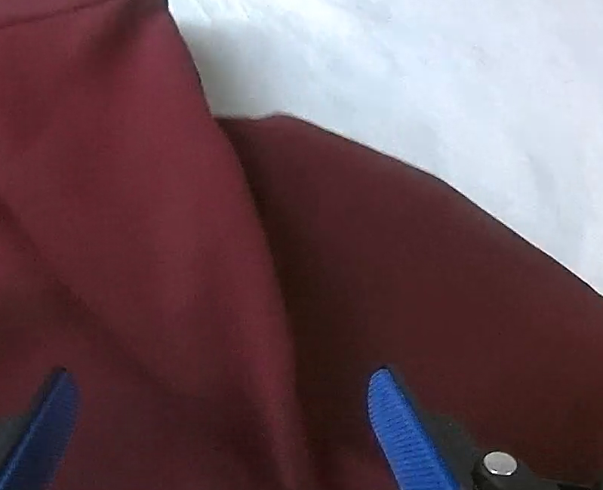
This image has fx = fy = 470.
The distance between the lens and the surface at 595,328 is 23.7 cm.
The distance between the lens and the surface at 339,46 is 28.5 cm.
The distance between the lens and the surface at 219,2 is 27.8 cm.
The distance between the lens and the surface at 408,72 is 29.0 cm.
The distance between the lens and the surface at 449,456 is 8.1 cm.
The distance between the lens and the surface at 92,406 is 15.8 cm.
